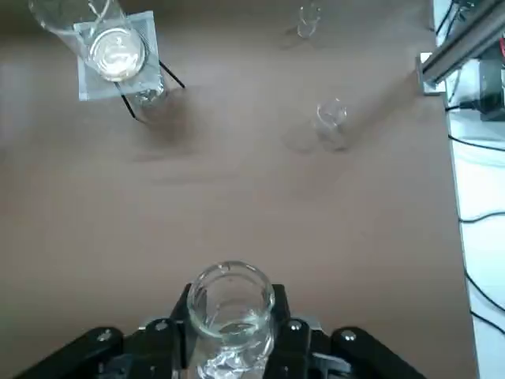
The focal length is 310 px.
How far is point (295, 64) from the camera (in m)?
0.59
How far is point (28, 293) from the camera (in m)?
0.56
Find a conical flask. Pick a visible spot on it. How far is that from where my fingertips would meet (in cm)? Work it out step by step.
Where the fingertips would meet: pixel (236, 297), depth: about 15.6 cm
Conical flask: pixel (230, 312), depth: about 13.5 cm
Ahead = object depth - fingertip depth = 13.5 - 15.6 = -2.1 cm
Right of the fingertips: about -0.2 cm
Down from the fingertips: about -0.1 cm
Distance = sqrt(ahead^2 + right^2 + down^2) = sqrt((-2.1)^2 + (-0.2)^2 + (-0.1)^2) = 2.1 cm
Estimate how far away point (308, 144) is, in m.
0.57
